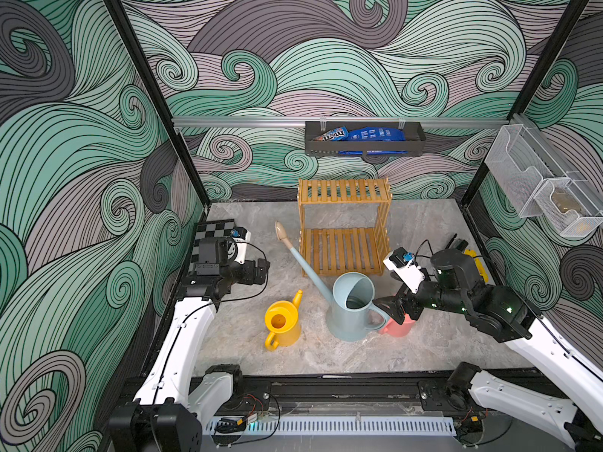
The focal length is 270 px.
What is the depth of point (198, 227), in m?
1.09
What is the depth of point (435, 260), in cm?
50.9
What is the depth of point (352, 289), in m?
0.72
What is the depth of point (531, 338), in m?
0.42
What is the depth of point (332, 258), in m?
1.03
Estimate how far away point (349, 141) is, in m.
0.94
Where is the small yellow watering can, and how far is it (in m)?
(283, 326), 0.759 m
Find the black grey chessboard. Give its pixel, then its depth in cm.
(222, 229), 108.8 cm
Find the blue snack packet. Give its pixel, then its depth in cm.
(396, 134), 94.0 cm
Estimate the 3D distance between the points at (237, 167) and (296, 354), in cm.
75.4
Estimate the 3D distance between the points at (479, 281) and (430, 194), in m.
0.83
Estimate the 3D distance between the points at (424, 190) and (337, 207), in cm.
40.6
